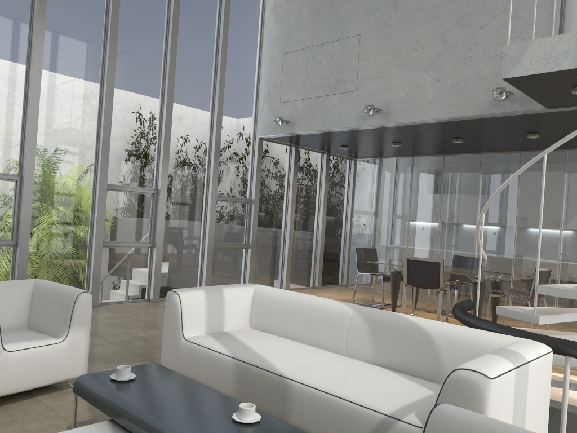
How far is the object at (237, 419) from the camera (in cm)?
228.5
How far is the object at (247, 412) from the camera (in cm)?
229.3
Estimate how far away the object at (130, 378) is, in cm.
272.0
